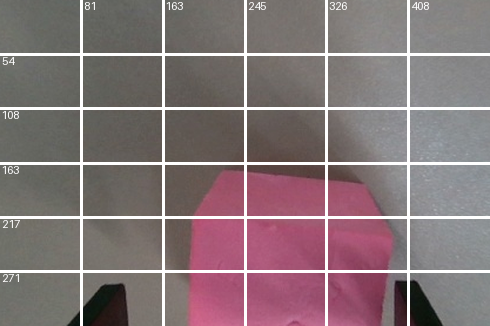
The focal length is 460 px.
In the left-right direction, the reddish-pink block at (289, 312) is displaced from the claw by 1 cm to the right.
